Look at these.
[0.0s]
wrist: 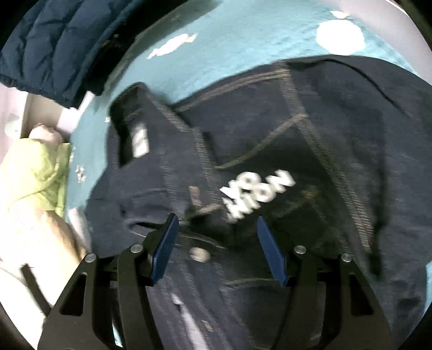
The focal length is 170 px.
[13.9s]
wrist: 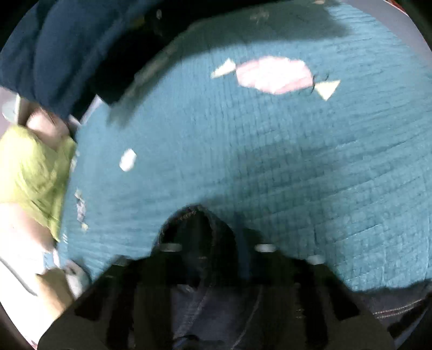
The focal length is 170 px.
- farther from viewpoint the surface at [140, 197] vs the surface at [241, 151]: The surface at [140, 197].
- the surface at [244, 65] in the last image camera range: 229 mm.
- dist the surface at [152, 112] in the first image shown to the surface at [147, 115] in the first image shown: 11 mm.
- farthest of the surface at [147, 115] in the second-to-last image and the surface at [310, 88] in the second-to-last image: The surface at [147, 115] in the second-to-last image.
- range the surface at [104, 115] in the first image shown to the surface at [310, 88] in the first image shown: 600 mm.
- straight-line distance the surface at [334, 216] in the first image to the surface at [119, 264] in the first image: 145 mm.
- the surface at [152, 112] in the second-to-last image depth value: 198 mm.
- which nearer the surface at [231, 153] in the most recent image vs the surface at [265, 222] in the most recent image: The surface at [265, 222] in the most recent image.
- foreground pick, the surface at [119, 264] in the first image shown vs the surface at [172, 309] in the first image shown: The surface at [119, 264] in the first image shown.
